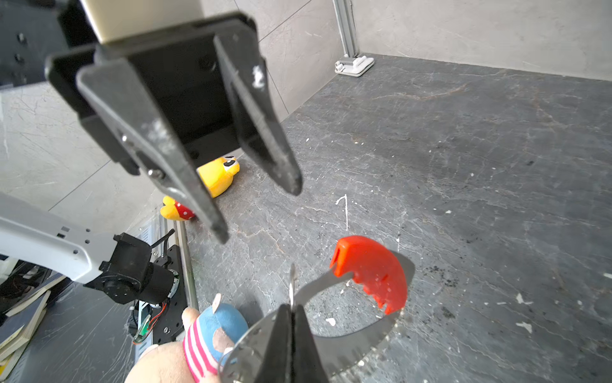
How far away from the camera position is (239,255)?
16.65 inches

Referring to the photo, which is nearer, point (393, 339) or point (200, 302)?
point (393, 339)

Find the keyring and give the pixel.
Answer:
[351, 335]

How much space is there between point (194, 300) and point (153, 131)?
415mm

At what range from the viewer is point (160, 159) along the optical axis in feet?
0.261

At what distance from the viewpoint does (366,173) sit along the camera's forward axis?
402 mm

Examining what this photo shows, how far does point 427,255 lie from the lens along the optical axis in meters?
0.283

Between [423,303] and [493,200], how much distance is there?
0.162m

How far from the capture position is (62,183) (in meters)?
0.542

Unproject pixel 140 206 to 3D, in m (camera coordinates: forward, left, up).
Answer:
(0.659, 0.468, -0.042)

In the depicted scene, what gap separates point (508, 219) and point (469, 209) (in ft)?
0.127

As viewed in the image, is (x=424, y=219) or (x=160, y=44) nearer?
(x=160, y=44)

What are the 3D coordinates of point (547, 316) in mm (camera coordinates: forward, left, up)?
(210, -250, -114)

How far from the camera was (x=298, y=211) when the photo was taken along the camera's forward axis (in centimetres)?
42.2

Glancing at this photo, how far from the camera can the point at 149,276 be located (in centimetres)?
39.4

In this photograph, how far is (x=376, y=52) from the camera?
2.135ft

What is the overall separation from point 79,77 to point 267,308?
33.3 centimetres

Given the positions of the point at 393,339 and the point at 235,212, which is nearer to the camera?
the point at 393,339
